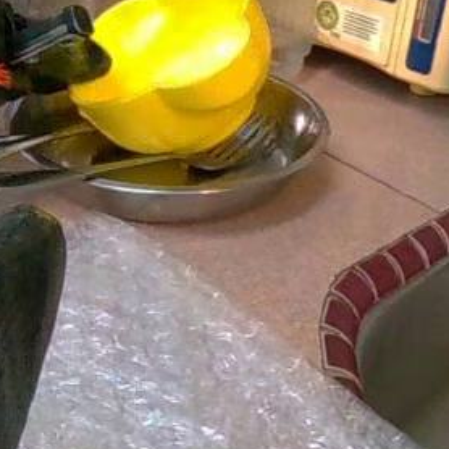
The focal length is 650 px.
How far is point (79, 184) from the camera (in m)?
0.281
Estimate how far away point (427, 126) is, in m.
0.398
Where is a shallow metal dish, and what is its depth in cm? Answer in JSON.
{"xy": [165, 193], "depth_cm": 27.1}
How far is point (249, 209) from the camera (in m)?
0.304
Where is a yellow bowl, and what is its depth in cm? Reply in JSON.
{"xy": [186, 44], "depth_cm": 31.9}
